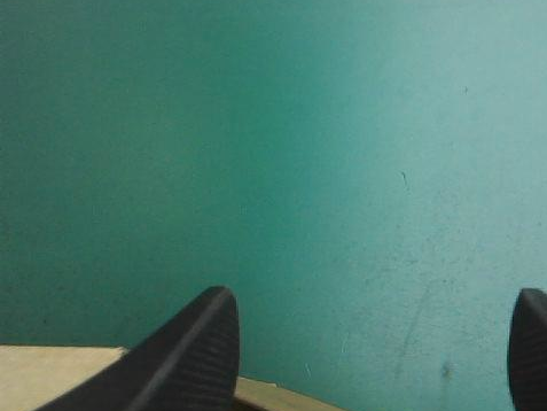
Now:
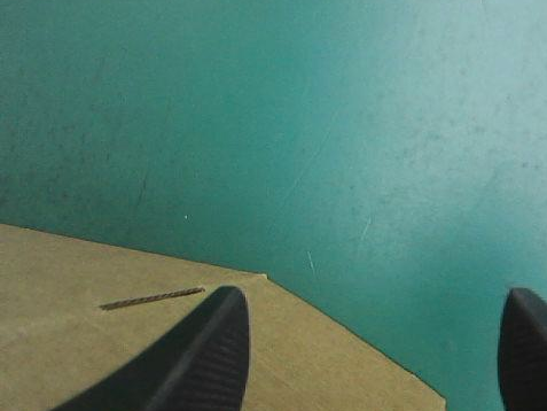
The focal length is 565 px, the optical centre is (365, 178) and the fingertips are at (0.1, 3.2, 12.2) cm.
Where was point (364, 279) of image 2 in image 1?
[347, 376]
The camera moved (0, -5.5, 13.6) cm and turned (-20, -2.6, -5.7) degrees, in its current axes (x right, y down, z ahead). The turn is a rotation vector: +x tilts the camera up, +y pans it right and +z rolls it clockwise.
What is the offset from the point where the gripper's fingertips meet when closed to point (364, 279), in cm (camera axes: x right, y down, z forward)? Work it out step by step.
Match in image 1: (347, 376)
Lens distortion: small
Without the rotation = (347, 376) rotated by (20, 2.6, 5.7) degrees = (364, 170)
Disparity in y = 170 - 279 = -109 px
Pixels from centre = 170 - 178 = -8 px
Depth = (focal length * move down - pixels from centre * move ahead) / disparity = (565 * (-5.5) - (-8) * 13.6) / (-109) = (-3107.5 - (-108.8)) / (-109) = -2998.7 / (-109) = 27.5 cm
Right of the camera = (x - centre x) * depth / focal length = (364 - 365) * 27.5 / 565 = 0.0 cm
Down from the camera = (y - centre y) * depth / focal length = (279 - 178) * 27.5 / 565 = 4.9 cm
From the fingertips = (right, down, depth) - fingertips = (0.0, 4.9, 27.5) - (0.1, 3.2, 12.2) = (-0.1, 1.7, 15.3) cm
Is that point where the fingertips would close? no
